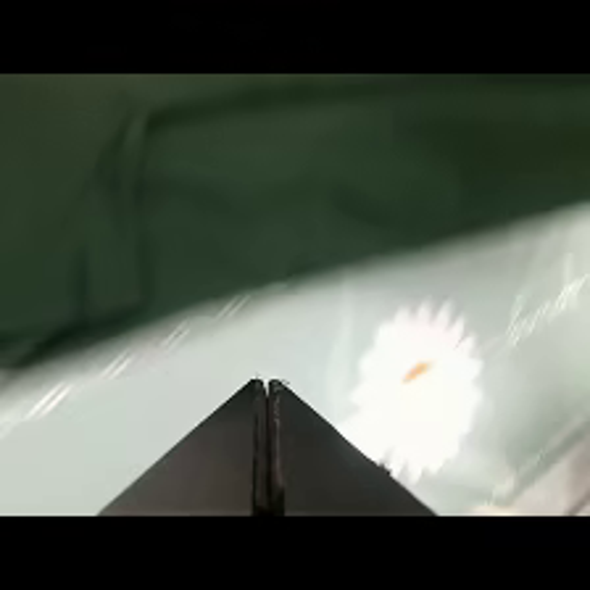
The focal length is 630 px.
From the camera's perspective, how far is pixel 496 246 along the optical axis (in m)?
0.475

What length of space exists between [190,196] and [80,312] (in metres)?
0.084

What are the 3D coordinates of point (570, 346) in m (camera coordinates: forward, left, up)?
(0.536, -0.250, -0.035)

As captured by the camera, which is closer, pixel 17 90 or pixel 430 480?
pixel 17 90

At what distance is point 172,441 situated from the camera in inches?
13.48

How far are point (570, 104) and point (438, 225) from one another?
6.93 inches

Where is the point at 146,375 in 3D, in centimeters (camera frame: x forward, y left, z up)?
(33.2, 6.8, -3.7)

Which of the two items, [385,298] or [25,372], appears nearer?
[25,372]

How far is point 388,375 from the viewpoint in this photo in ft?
1.395

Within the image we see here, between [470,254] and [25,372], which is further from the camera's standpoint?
[470,254]

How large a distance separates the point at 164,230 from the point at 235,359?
0.084 m

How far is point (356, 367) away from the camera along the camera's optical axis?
0.410 metres

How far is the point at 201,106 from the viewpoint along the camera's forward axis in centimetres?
33.7

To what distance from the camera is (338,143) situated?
38.8 cm

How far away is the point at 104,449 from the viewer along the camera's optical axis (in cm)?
32.2

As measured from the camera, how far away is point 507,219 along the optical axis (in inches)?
18.87

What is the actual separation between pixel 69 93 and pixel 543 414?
434mm

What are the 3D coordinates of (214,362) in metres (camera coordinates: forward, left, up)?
(0.353, 0.034, -0.032)

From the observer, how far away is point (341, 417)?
40.4 cm

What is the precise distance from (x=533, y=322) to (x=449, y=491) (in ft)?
0.498

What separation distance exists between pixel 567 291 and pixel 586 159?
0.111 metres
